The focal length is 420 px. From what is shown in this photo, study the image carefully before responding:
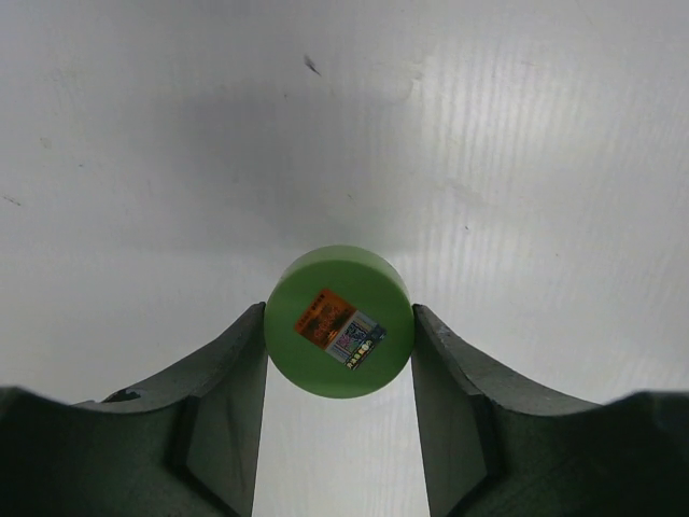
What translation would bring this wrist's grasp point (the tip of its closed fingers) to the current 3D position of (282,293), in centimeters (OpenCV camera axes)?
(-1.9, -0.8, -1.5)

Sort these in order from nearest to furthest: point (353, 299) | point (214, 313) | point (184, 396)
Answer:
point (184, 396), point (353, 299), point (214, 313)

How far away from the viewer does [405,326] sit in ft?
0.448

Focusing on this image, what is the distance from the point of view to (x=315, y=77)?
147 mm

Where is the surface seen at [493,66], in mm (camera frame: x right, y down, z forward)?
(51, -69, 145)

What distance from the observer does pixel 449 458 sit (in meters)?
0.083

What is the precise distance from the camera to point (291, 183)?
0.536 ft

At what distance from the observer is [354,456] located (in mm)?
228

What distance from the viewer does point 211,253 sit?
176mm

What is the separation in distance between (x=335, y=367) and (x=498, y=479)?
3.31 inches

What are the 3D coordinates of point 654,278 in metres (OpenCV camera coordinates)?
(0.133, 0.006, 0.181)

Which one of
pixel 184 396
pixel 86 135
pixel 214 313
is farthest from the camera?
pixel 214 313

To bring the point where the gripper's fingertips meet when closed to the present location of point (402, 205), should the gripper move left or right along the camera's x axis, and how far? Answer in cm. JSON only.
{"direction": "right", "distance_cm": 2.3}

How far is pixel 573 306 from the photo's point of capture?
188 millimetres

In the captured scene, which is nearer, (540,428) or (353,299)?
(540,428)

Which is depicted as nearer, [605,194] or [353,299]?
[353,299]

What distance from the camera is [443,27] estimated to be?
14.0cm

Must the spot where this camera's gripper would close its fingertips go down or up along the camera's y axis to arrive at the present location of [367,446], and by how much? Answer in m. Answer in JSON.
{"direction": "down", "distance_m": 0.080}

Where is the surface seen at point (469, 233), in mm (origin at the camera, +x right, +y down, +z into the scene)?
(50, -13, 172)

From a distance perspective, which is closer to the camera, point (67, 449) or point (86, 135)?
point (67, 449)

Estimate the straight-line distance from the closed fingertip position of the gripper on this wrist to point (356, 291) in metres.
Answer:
0.019

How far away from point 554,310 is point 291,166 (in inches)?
5.17

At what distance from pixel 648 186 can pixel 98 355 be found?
0.822ft

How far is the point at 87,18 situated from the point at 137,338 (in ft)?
0.424

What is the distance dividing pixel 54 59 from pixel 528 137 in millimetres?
170

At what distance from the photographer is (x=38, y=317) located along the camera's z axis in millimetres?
190
